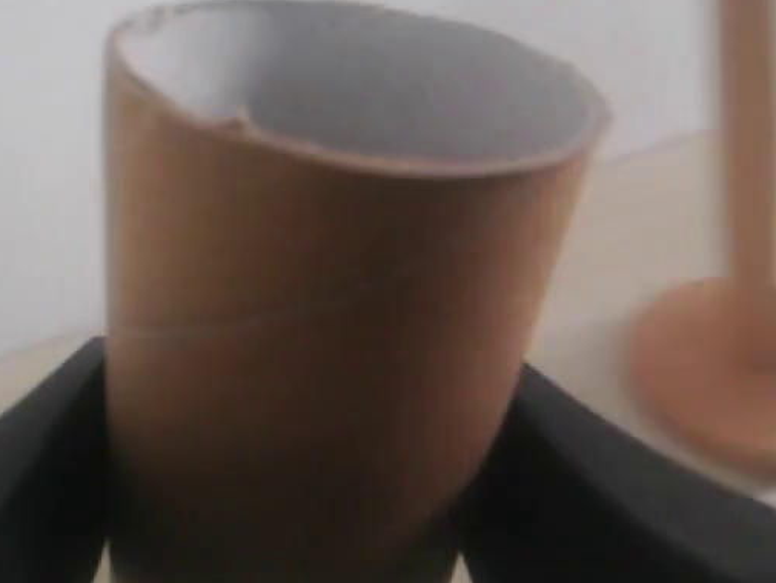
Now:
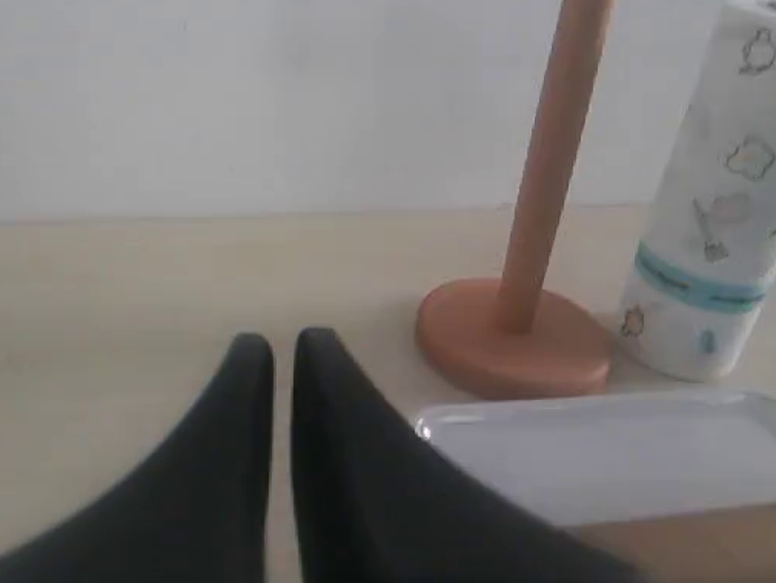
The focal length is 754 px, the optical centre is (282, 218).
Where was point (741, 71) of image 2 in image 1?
out of view
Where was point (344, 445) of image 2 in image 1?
on the gripper
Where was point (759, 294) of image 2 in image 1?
out of view
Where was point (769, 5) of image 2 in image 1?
out of view
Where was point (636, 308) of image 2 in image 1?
out of view
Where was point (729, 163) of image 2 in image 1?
out of view
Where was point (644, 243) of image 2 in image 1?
out of view
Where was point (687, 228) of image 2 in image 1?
out of view
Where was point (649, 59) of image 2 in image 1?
out of view
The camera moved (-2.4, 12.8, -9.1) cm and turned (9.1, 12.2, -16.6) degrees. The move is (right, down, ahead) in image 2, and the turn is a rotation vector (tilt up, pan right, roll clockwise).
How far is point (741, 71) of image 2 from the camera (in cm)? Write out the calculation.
In image 1: out of view, so can't triangulate
Depth by eye ≈ 42.7 cm
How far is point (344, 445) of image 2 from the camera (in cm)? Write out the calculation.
In image 1: it moves with the camera, so can't triangulate
Depth by eye ≈ 8.1 cm
